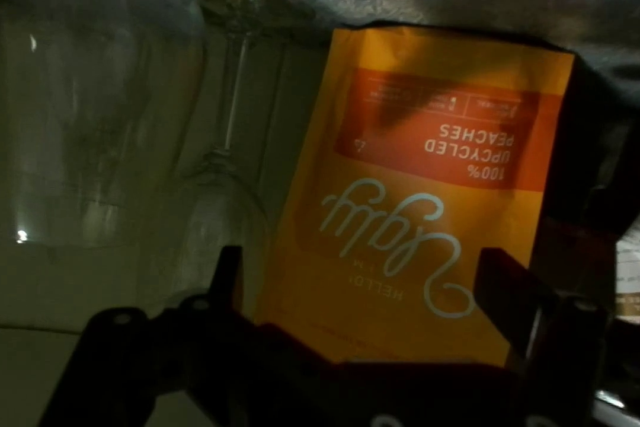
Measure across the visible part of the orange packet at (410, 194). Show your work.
Actual span ~ 12.3 cm
Edge pixels: (299, 160), (536, 233)
Span in the image = sqrt((536 - 299)**2 + (233 - 160)**2) = 248 px
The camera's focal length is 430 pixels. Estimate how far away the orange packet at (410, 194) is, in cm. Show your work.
Depth = focal length * actual span / span in the image = 430 * 12.3 / 248 = 21.3 cm
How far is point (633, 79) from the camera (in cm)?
22.0
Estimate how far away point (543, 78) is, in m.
0.18
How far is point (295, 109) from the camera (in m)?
0.34
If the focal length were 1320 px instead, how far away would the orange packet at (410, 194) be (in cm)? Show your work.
Depth = focal length * actual span / span in the image = 1320 * 12.3 / 248 = 65.5 cm
